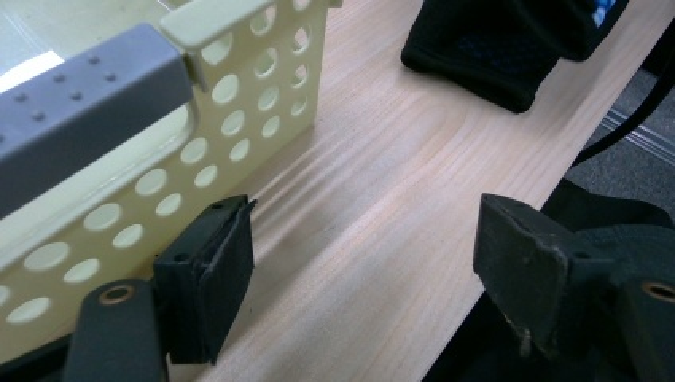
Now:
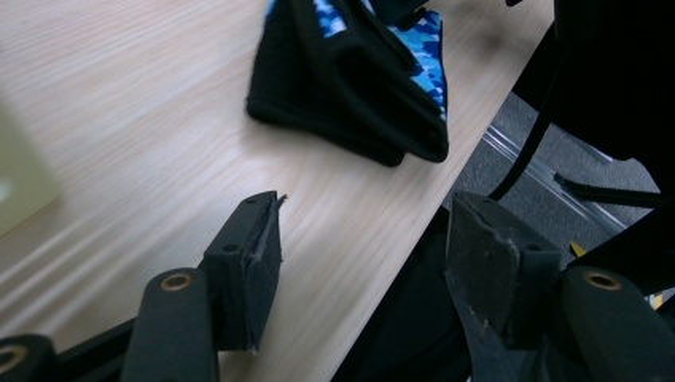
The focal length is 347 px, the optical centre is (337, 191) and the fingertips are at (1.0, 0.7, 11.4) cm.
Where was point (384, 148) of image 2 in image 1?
[513, 92]
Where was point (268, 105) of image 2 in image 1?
[417, 53]
